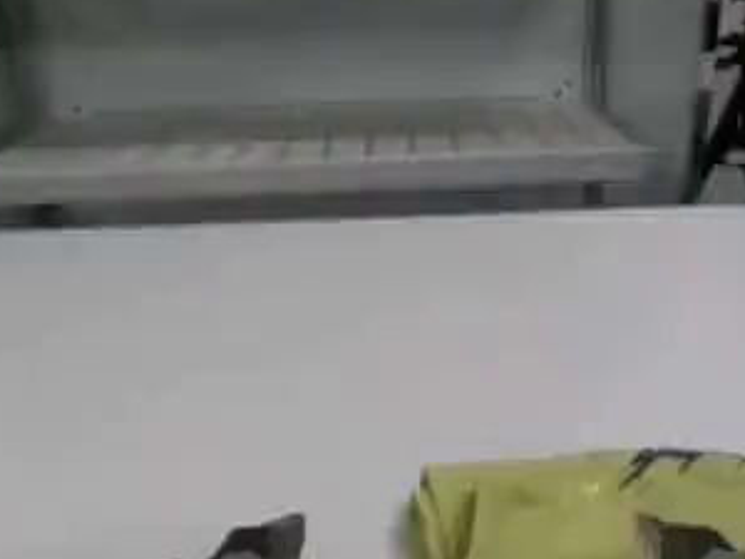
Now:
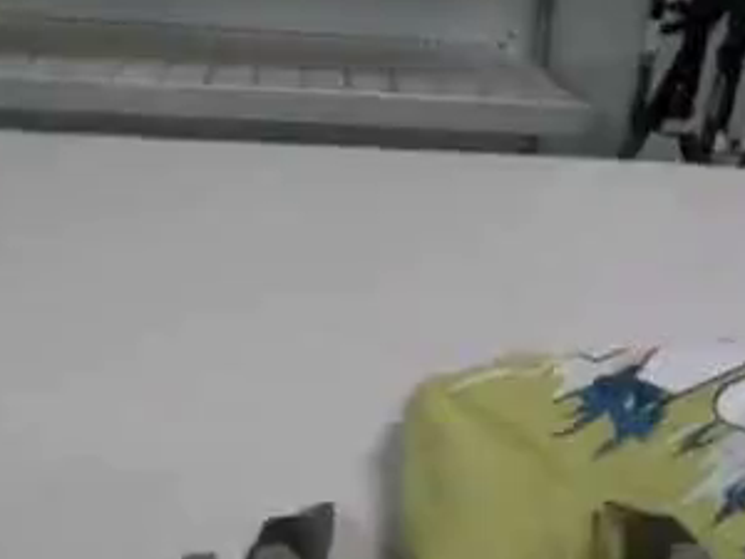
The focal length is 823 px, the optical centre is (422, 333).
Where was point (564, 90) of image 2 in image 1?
[623, 135]
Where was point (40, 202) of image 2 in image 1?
[138, 294]
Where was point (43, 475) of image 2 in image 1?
[156, 549]
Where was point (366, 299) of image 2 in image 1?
[433, 367]
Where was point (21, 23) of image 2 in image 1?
[108, 116]
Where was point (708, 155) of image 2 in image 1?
out of view
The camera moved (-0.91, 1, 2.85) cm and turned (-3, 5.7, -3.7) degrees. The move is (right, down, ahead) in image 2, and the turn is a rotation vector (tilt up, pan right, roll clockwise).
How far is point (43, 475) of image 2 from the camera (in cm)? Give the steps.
In image 1: (156, 549)
Lens distortion: small
Without the rotation = (156, 549) rotated by (3, -5.7, 3.7) degrees = (54, 490)
Shift in y = 490 - 475 = 15 px
Pixels from centre = 490 - 333 = 157 px
Depth = (focal length * move down - pixels from centre * move ahead) / shift = (823 * 1 - 157 * 2.85) / 15 = (823 - 447.45) / 15 = 375.55 / 15 = 25.0 cm
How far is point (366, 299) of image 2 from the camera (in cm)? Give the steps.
In image 1: (433, 367)
Lens distortion: small
Without the rotation = (433, 367) rotated by (3, -5.7, 3.7) degrees = (350, 322)
Shift in y = 322 - 299 = 23 px
Pixels from centre = 322 - 333 = -11 px
Depth = (focal length * move down - pixels from centre * move ahead) / shift = (823 * 1 - (-11) * 2.85) / 23 = (823 - (-31.35)) / 23 = 854.35 / 23 = 37.1 cm
